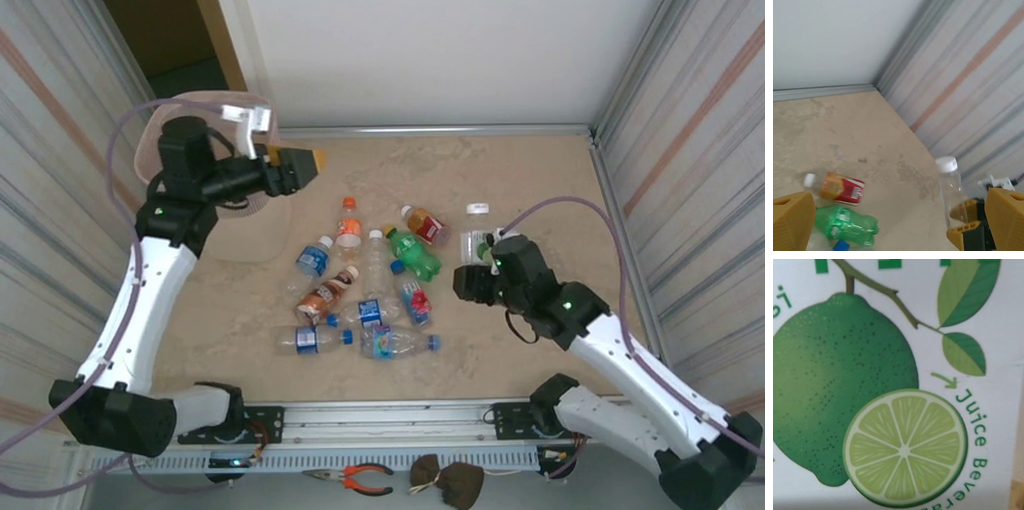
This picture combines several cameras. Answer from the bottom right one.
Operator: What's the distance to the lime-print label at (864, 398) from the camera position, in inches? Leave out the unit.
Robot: 1.8
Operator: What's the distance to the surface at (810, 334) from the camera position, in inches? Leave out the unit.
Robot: 1.7
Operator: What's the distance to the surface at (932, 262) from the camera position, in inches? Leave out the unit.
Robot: 1.7
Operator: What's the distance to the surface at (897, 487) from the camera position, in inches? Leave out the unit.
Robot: 2.0
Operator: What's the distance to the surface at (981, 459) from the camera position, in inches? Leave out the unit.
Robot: 2.0
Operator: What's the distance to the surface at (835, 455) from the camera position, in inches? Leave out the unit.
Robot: 1.9
